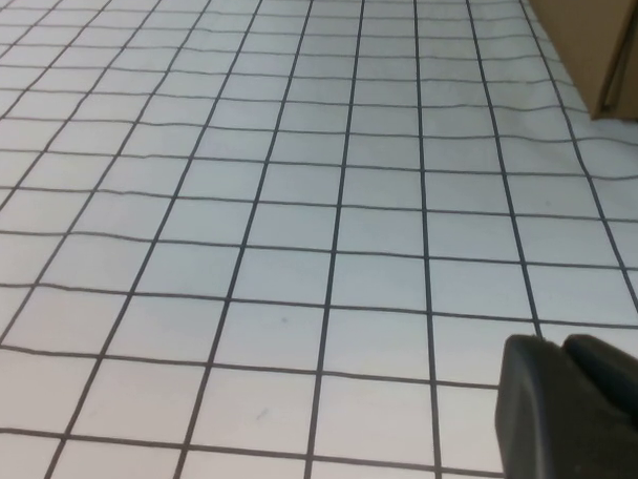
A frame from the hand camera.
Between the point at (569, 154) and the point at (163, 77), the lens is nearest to the point at (569, 154).
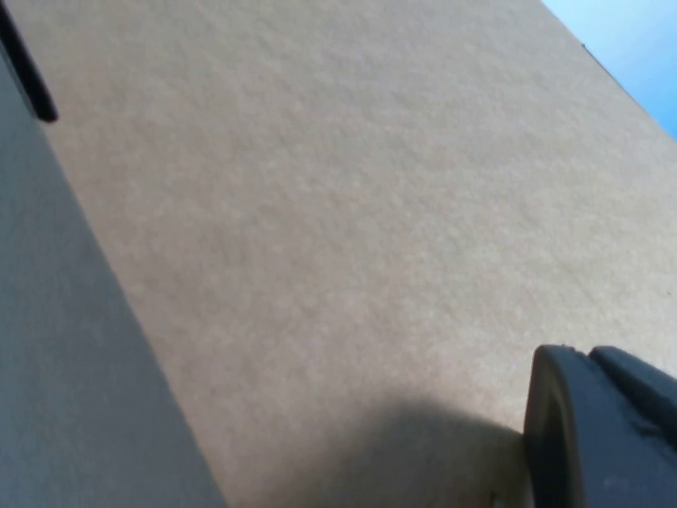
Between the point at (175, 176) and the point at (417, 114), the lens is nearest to the point at (175, 176).
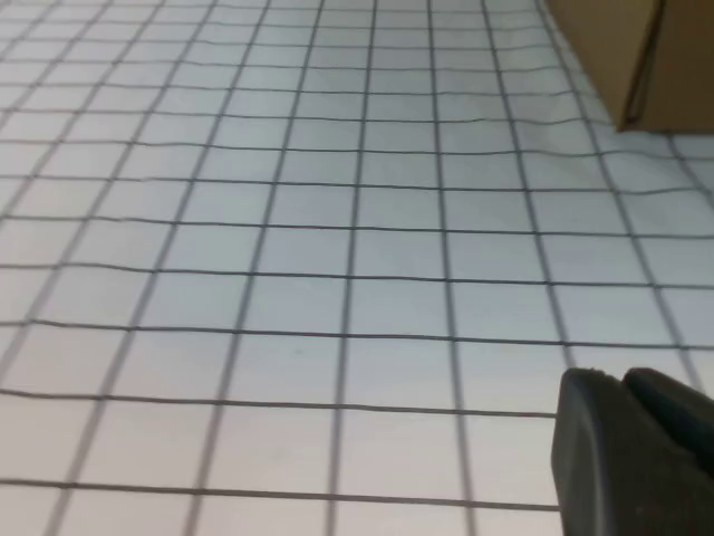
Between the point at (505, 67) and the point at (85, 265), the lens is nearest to the point at (85, 265).
